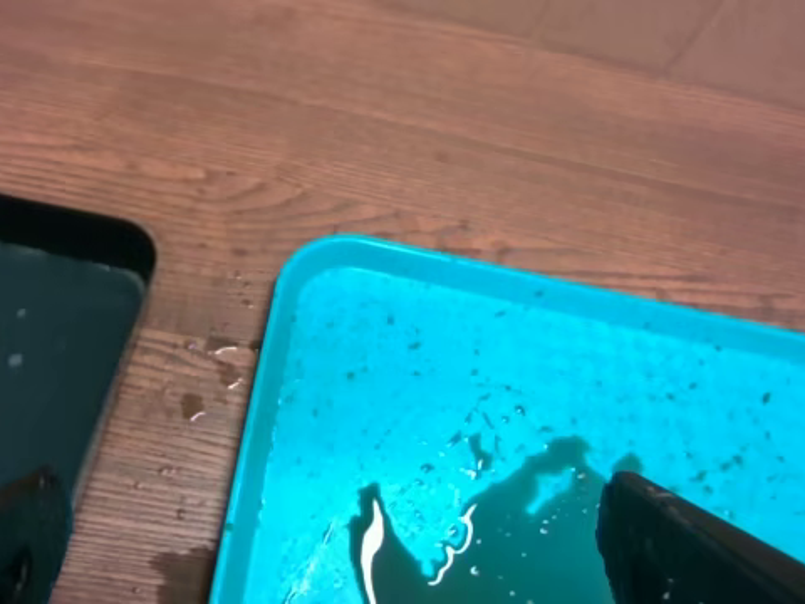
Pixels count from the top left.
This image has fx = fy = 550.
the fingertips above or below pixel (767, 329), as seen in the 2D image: below
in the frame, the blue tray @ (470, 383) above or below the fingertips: above
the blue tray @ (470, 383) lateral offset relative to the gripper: right by 77 millimeters
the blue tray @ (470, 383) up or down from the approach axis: down
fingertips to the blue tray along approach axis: 190 millimeters
